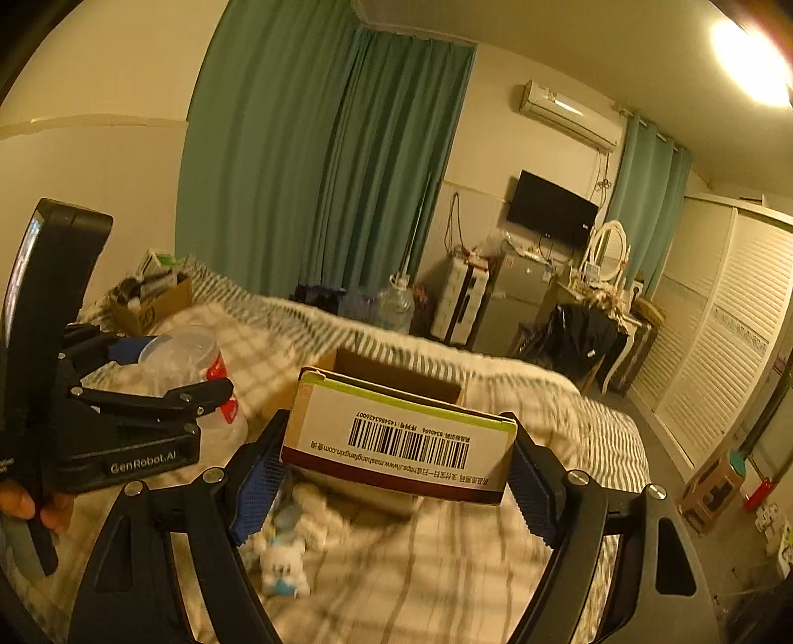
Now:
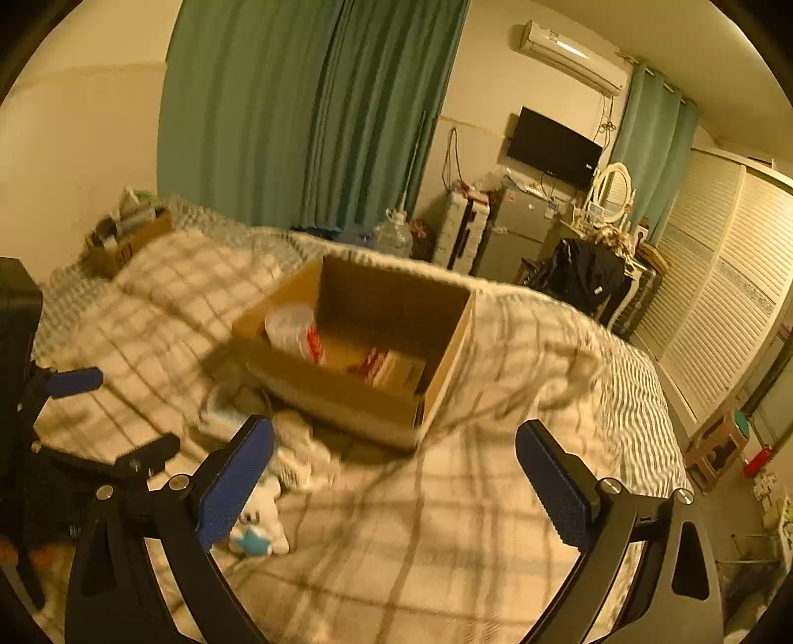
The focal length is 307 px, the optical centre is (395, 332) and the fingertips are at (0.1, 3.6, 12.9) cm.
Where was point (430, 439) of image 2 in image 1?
[424, 509]
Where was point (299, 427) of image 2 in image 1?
[316, 498]
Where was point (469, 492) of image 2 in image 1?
[450, 550]
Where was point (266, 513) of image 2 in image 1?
[294, 566]
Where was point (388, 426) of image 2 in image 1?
[388, 496]
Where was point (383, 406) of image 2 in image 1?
[387, 484]
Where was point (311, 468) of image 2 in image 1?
[327, 531]
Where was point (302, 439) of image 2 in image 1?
[319, 508]
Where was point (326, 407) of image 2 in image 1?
[338, 481]
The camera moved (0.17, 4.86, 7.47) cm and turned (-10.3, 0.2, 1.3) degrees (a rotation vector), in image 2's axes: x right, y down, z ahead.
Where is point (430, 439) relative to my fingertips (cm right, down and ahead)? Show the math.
Match in image 1: (424, 509)
Lens distortion: too large to triangulate
Depth ~ 30.2 cm
Right of the camera ~ 3.6 cm
Down from the camera ~ 11.1 cm
Offset = (right, down, depth) - fingertips = (3.6, 11.1, 30.2) - (0.1, 3.6, 12.9) = (3.5, 7.5, 17.3) cm
Would closing now pinch that exact spot? no
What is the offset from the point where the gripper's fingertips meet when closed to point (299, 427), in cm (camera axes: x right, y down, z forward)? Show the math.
Match in image 1: (316, 498)
Lens distortion: too large to triangulate
Depth ~ 27.5 cm
Right of the camera ~ -9.3 cm
Down from the camera ~ 9.2 cm
Offset = (right, down, depth) - fingertips = (-9.3, 9.2, 27.5) - (0.1, 3.6, 12.9) = (-9.4, 5.6, 14.6) cm
Would closing now pinch that exact spot? no
